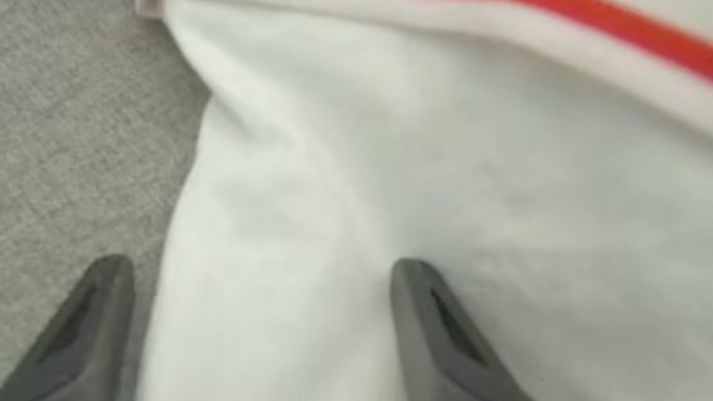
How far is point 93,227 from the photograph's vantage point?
101 millimetres

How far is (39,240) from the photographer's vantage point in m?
0.098

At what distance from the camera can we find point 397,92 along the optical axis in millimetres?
99

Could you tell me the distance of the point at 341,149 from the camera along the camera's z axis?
10.3 cm

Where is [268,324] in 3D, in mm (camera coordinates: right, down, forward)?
(-12, 18, 92)

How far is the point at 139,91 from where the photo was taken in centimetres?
11.7

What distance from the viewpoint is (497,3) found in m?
0.092

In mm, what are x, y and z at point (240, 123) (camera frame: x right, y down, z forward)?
(-19, -13, 108)

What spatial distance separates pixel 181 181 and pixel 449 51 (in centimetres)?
4.7

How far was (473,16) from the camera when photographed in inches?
3.63

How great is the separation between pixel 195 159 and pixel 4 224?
34 mm

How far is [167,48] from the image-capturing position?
124mm

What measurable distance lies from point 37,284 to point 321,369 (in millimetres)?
46

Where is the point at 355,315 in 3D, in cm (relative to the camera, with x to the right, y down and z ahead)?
(0.0, 1.7, 9.6)

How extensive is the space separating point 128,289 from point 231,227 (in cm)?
1.8

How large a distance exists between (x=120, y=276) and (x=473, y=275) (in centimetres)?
5.2

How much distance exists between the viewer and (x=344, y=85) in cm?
10.1
